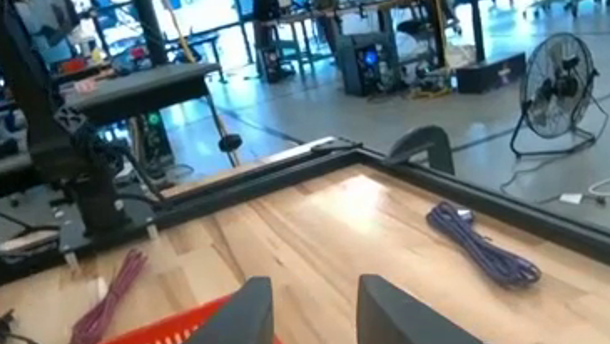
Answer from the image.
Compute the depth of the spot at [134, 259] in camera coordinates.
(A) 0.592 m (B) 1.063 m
(A)
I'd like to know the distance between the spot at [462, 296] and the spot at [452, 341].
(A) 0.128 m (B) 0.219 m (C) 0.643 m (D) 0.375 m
(D)
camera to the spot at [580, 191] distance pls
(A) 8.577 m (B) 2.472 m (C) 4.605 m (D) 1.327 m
(B)
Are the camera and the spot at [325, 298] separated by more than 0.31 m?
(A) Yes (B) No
(A)
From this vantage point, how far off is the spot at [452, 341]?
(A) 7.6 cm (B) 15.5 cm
(A)
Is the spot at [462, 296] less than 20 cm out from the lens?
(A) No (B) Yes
(A)
